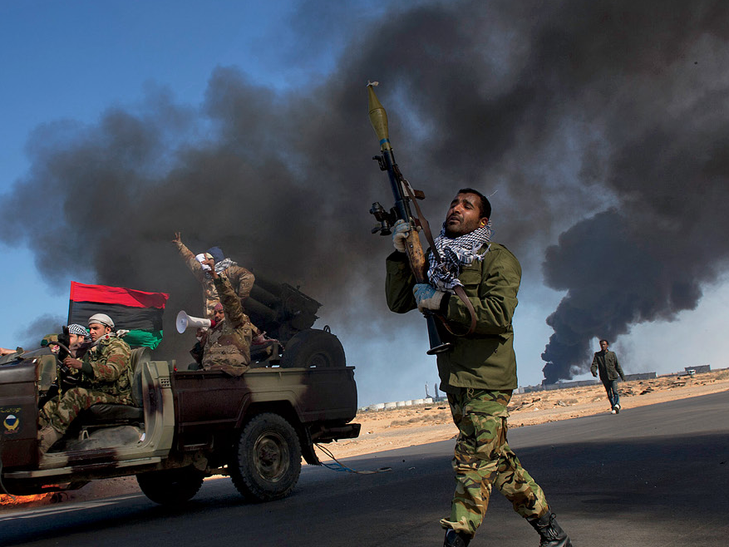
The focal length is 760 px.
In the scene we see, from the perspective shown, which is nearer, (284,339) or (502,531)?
(502,531)

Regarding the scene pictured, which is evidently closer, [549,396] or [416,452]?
[416,452]

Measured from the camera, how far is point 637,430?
453 inches

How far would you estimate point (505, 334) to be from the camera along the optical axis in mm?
3561

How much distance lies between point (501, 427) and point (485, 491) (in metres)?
0.29

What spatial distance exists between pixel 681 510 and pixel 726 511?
26cm

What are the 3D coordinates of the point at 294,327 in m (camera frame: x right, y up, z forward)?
(-1.33, -1.04, 14.33)

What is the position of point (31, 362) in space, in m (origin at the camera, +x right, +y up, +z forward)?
(-2.55, -0.69, 5.69)

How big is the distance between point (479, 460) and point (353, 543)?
1.42 meters

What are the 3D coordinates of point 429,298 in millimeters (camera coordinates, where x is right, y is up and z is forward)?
(287, -112, 3431)

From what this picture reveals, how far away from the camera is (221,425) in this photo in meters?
6.79

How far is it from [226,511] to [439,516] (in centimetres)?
240

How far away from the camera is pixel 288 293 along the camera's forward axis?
565 inches

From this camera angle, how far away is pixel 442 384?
351cm

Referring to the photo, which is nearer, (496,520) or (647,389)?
(496,520)

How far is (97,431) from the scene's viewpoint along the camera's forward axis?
6.04m

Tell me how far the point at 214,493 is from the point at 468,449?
6.19 metres

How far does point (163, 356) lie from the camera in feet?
57.9

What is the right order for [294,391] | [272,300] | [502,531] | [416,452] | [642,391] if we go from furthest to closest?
[642,391]
[272,300]
[416,452]
[294,391]
[502,531]

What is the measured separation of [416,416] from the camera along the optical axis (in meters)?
39.9

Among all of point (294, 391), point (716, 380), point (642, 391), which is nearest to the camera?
point (294, 391)

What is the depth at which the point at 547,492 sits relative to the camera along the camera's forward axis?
19.4 ft

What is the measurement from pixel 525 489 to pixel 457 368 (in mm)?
609
